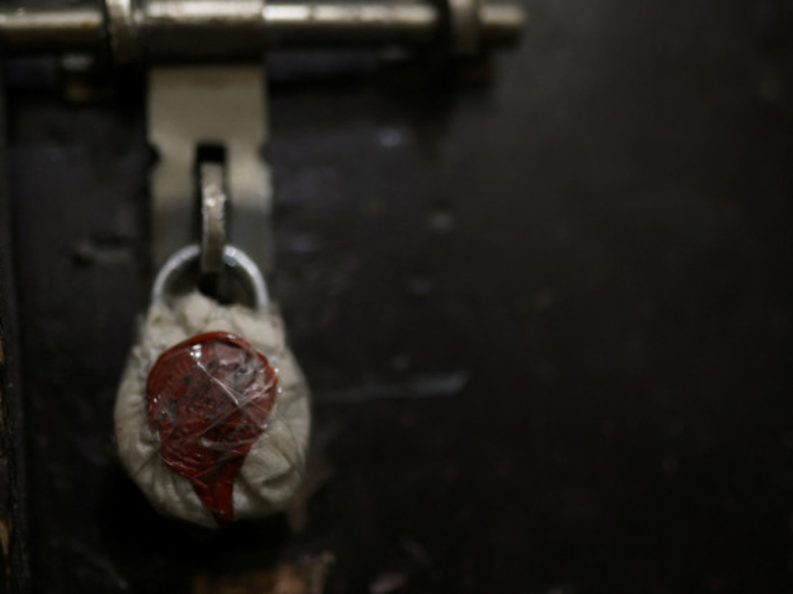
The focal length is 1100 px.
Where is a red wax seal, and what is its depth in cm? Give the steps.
Position in the image: (210, 412)
Endpoints: (214, 332), (217, 521)
Span in the image = sqrt((217 - 214)^2 + (521 - 332)^2) = 189 px
True span ≈ 5.9 cm
Distance from the camera = focal length * true span / span in the image = 1100 * 5.9 / 189 = 34.3 cm
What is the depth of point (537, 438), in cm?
42.0
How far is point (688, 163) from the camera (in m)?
0.45
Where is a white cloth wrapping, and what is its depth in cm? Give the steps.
Position in the image: (267, 450)
Endpoints: (180, 298), (248, 517)
Span in the image = sqrt((248 - 180)^2 + (517 - 298)^2) = 229 px
True span ≈ 7.3 cm
Distance from the camera = focal length * true span / span in the image = 1100 * 7.3 / 229 = 35.1 cm
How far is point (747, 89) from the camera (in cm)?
45.5
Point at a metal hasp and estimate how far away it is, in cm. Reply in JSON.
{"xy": [260, 23], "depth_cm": 38.4}
